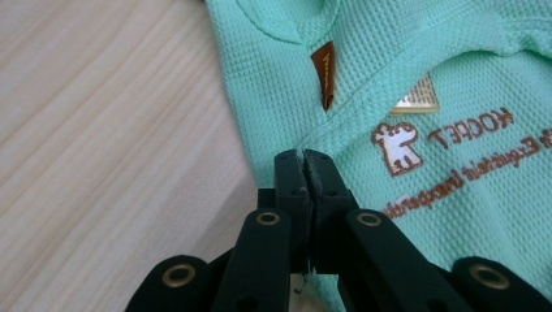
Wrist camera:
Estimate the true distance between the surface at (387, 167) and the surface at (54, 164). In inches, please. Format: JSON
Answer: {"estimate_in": 5.6}
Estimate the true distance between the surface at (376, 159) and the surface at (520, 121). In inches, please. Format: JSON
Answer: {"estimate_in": 3.2}
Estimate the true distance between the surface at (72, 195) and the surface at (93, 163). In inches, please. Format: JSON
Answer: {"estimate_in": 0.6}
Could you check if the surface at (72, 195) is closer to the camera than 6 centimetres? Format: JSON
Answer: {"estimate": false}
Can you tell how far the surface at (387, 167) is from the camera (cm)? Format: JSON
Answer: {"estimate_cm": 10.5}
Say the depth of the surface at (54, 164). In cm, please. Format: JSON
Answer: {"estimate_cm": 12.5}
